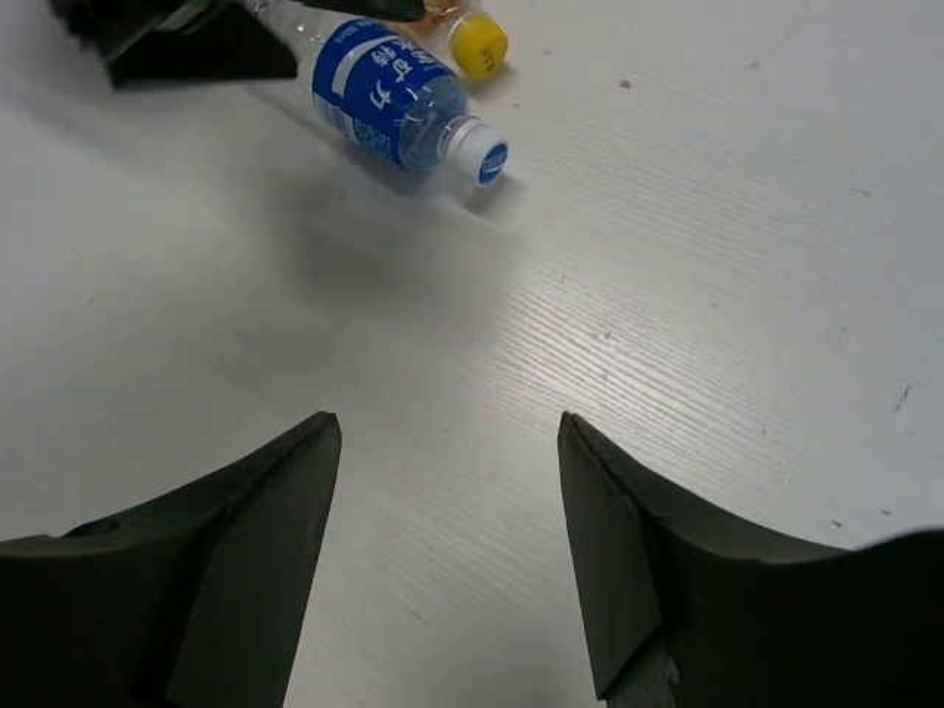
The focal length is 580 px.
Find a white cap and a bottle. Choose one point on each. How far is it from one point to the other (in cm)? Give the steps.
White cap: at (477, 151), depth ≈ 31.2 cm
Bottle: at (378, 89), depth ≈ 30.7 cm
Gap across the image ≈ 6.2 cm
Depth gap = 31.2 - 30.7 = 0.5 cm
Distance = sqrt(gap across the image^2 + depth gap^2) = sqrt(6.2^2 + 0.5^2) = 6.2 cm
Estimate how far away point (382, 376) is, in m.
0.334
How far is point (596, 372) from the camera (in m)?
0.310
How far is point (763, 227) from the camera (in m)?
0.311
